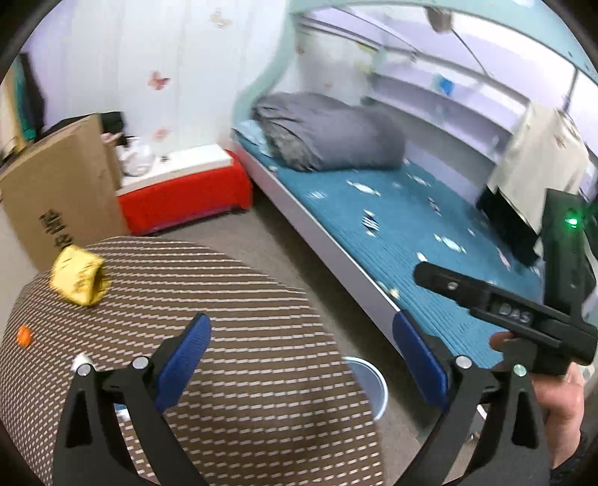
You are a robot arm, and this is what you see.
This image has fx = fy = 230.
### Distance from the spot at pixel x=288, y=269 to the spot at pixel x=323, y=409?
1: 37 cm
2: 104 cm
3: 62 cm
2

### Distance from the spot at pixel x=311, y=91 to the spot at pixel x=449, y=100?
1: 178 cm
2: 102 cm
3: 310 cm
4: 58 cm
2

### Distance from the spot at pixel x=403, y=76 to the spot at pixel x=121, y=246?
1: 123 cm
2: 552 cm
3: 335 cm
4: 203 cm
4

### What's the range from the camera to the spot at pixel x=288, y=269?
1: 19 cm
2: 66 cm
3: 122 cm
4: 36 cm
3

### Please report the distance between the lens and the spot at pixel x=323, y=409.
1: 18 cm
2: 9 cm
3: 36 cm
1

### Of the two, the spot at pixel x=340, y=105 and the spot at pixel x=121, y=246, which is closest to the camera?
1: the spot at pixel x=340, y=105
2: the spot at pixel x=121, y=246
2

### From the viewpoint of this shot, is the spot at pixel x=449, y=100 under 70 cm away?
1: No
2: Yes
1

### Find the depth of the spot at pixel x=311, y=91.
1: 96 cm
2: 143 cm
2

